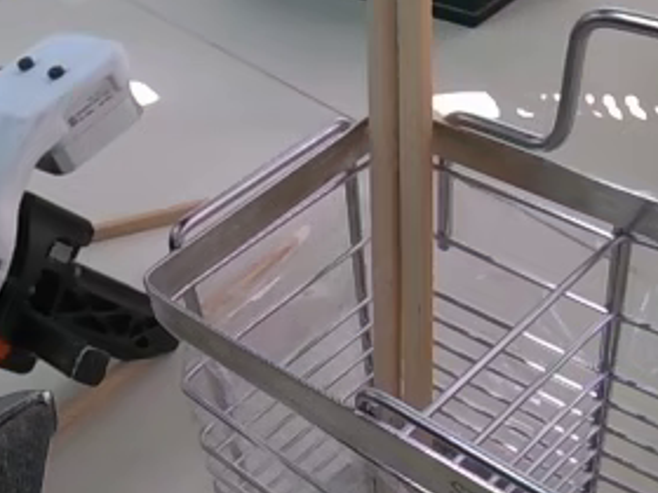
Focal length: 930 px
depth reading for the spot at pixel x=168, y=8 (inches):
26.2
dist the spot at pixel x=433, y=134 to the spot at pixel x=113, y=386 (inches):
7.6
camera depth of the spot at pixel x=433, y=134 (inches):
9.0
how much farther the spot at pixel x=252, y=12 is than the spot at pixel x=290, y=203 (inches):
16.3
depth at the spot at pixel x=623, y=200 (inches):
8.5
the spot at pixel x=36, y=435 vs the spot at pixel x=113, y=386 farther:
spot at pixel x=113, y=386
